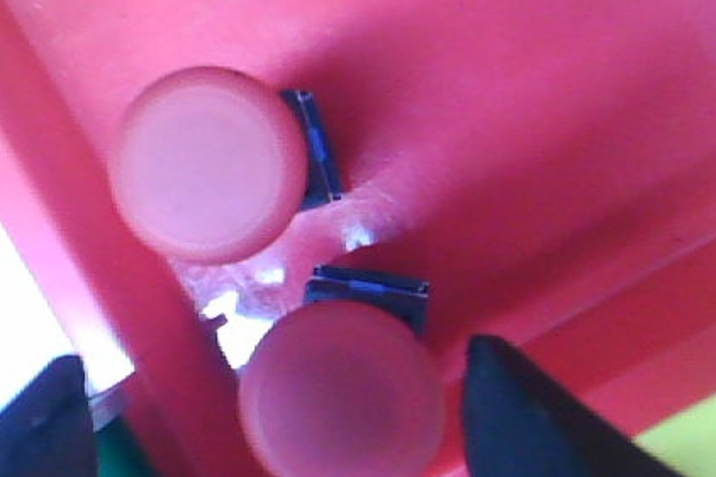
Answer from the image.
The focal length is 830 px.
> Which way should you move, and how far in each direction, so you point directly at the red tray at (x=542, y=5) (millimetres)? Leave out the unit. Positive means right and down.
(68, -37)
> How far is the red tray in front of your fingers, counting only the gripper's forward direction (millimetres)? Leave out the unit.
124
